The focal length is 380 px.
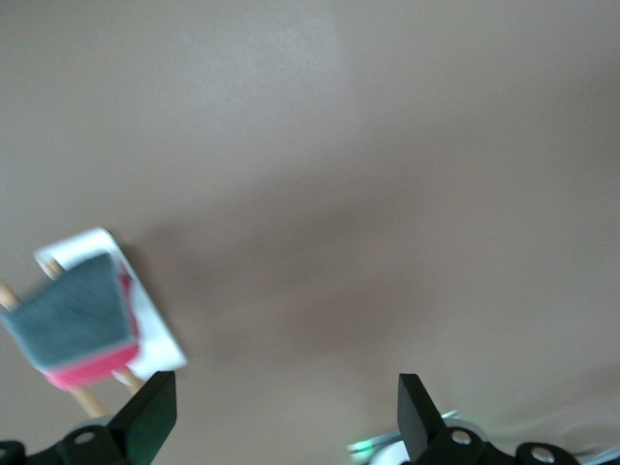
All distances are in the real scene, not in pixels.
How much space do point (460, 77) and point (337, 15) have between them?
0.181m

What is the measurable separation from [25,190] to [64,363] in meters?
0.242

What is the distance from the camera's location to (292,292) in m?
0.581

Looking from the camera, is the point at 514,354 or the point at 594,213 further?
the point at 514,354

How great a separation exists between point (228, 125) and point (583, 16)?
0.483 meters

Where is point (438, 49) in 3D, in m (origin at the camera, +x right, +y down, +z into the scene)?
(0.162, -0.242, 0.483)

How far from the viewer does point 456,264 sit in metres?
0.590

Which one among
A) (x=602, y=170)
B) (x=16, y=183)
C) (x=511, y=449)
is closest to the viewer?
(x=16, y=183)

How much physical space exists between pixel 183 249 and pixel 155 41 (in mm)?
272

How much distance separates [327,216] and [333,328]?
0.190m

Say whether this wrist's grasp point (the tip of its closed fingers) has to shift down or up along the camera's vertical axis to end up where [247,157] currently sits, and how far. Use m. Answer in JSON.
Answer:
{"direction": "up", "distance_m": 0.170}

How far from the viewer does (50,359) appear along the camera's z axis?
41.8cm

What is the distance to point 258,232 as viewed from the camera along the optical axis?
545mm

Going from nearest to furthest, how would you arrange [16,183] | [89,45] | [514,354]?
[89,45] → [16,183] → [514,354]

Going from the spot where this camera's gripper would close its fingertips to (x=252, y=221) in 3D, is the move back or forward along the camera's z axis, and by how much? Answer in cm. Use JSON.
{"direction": "forward", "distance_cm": 37.4}

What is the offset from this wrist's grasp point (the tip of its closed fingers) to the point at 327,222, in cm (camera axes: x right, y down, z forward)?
(3.2, -8.3, 38.4)

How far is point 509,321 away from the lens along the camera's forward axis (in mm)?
634

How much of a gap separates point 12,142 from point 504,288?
740 millimetres

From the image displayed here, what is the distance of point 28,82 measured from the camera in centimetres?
45.6

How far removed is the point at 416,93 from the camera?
0.499m

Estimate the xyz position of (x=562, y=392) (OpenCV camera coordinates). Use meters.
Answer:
(0.467, 0.293, 0.697)

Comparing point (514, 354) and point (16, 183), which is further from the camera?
point (514, 354)

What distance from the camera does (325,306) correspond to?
23.38 inches

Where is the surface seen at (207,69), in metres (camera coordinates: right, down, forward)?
(-0.132, -0.210, 0.468)

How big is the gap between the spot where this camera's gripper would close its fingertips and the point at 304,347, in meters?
0.468

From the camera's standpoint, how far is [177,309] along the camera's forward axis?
0.574m

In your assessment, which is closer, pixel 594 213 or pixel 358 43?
pixel 358 43
